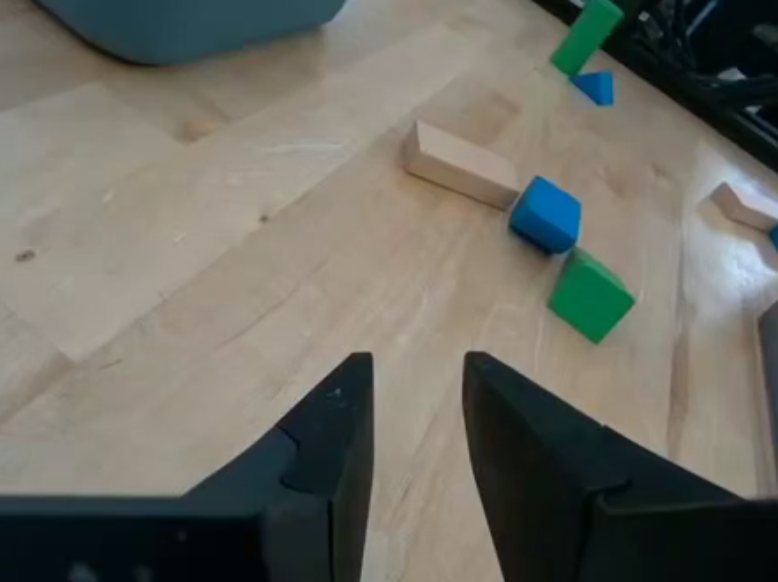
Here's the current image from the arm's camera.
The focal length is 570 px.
**Question:** If the blue cube at (546, 212) were picked up and set down right beside the green bar-shaped block at (597, 20), would it have moved mostly away from the camera or toward the camera?
**Answer:** away from the camera

**Question:** Copying the photo's arrangement of the tan wooden block at (459, 166) and the green bar-shaped block at (597, 20) onto a shelf, which side would the tan wooden block at (459, 166) occupy, right or left?
**Answer:** left

**Question:** Suppose you tipped the photo onto its side so its top edge faced right. Which of the blue cube at (546, 212) or the green bar-shaped block at (597, 20) would sit nearer the right edge?
**Answer:** the green bar-shaped block

**Question:** A vertical line sweeps across the photo from left to right. Which does it reach last, the tan wooden block at (459, 166) or the green bar-shaped block at (597, 20)?
**Answer:** the green bar-shaped block

